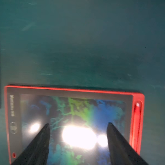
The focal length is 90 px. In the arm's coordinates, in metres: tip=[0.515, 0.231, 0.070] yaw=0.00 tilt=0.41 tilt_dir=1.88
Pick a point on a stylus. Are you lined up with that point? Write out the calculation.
Stylus: pixel (137, 125)
Going straight down, the gripper lands at: (81, 108)
Offset right in the image: about 0.083 m
Offset up in the image: about -0.021 m
Image right, in the arm's axes = (cos(yaw), sin(yaw)) = (cos(0.00), sin(0.00)) = (1.000, 0.000)
Image up, in the arm's axes = (-sin(yaw), cos(yaw)) = (0.000, 1.000)
Move = offset right * image right + offset up * image up = 0.083 * (1.000, 0.000) + (-0.021) * (0.000, 1.000) = (0.083, -0.021) m
Goal = tip + move = (0.515, 0.231) + (0.083, -0.021) = (0.598, 0.210) m
Length of the move = sqrt(0.083^2 + (-0.021)^2) = 0.086 m
Lined up (within 0.02 m)? 0.086 >= 0.02, so no
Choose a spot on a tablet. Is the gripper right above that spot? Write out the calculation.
Tablet: pixel (12, 111)
Going straight down, the gripper lands at: (81, 108)
Offset right in the image: about -0.126 m
Offset up in the image: about -0.014 m
Image right, in the arm's axes = (cos(yaw), sin(yaw)) = (cos(0.00), sin(0.00)) = (1.000, 0.000)
Image up, in the arm's axes = (-sin(yaw), cos(yaw)) = (0.000, 1.000)
Move = offset right * image right + offset up * image up = -0.126 * (1.000, 0.000) + (-0.014) * (0.000, 1.000) = (-0.126, -0.014) m
Goal = tip + move = (0.515, 0.231) + (-0.126, -0.014) = (0.389, 0.217) m
Length of the move = sqrt((-0.126)^2 + (-0.014)^2) = 0.127 m
Lined up (within 0.02 m)? 0.127 >= 0.02, so no
